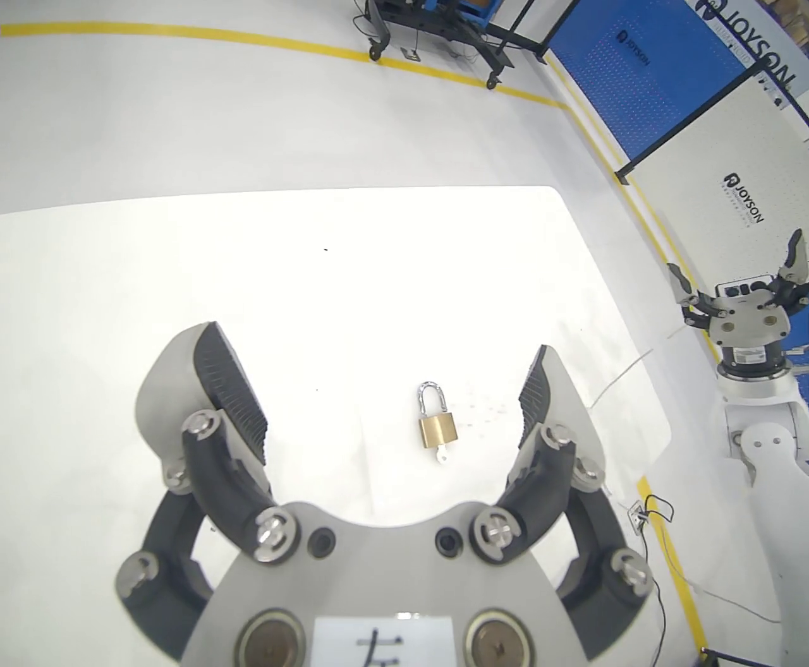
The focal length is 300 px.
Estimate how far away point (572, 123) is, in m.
2.468
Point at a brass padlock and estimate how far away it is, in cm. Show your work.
Location: (439, 431)
Endpoints: (429, 381), (444, 462)
Size in pixels = sqrt((444 - 429)^2 + (462 - 381)^2) = 82 px
Real size ≈ 9.7 cm
Depth = focal length * real size / size in pixels = 300 * 9.7 / 82 = 35.5 cm
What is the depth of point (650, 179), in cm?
231.2
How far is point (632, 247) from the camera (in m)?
2.232
